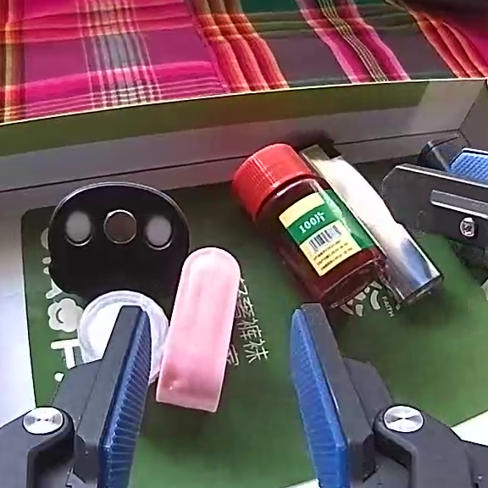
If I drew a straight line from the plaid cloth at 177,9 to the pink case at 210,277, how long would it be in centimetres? about 19.4 centimetres
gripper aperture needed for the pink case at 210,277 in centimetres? about 1.7 centimetres
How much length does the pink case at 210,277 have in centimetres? about 4.8 centimetres
